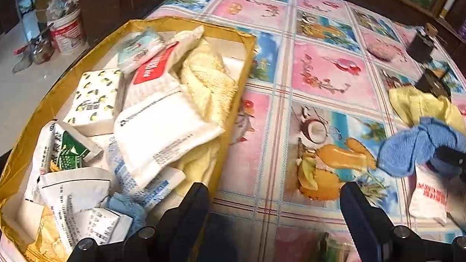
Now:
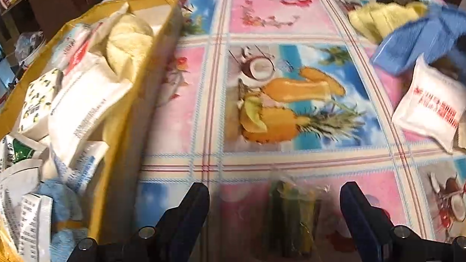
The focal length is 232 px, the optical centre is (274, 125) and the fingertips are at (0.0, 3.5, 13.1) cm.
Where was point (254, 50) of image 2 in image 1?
[312, 112]
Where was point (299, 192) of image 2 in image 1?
[336, 242]
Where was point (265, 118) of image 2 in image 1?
[317, 178]
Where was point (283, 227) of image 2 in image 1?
out of view
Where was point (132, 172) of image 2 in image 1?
[210, 206]
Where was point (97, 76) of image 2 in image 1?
[182, 106]
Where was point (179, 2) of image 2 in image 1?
[255, 47]
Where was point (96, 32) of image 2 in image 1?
[173, 51]
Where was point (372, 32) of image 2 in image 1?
[406, 113]
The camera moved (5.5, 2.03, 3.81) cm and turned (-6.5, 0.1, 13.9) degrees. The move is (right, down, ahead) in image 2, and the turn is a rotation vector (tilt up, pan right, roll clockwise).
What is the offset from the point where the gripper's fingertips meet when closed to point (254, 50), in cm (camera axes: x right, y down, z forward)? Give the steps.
Same point in image 1: (312, 112)
Lens distortion: small
Corrected for the turn = (312, 112) rotated by (6.5, -0.1, -13.9) degrees = (305, 77)
Shift in x = 305 - 254 = 51 px
Pixels from centre = 305 - 274 = 31 px
Depth = (focal length * move right - pixels from centre * move ahead) / shift = (232 * 5.5 - 31 * 3.81) / 51 = (1276 - 118.11) / 51 = 1157.89 / 51 = 22.7 cm
Right of the camera ≈ -2.0 cm
Down from the camera ≈ -7.6 cm
Offset = (right, down, depth) - fingertips = (-2.0, -7.6, 22.7) - (0.0, 3.5, 13.1) = (-2.0, -11.1, 9.6) cm
Between the fingers? no
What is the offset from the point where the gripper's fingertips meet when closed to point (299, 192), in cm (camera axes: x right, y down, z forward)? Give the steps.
Same point in image 1: (336, 242)
Lens distortion: too large to triangulate
Estimated depth ≈ 14.2 cm
Right of the camera ≈ 1.6 cm
Down from the camera ≈ 4.3 cm
Offset = (right, down, depth) - fingertips = (1.6, 4.3, 14.2) - (0.0, 3.5, 13.1) = (1.6, 0.8, 1.1) cm
Between the fingers? maybe
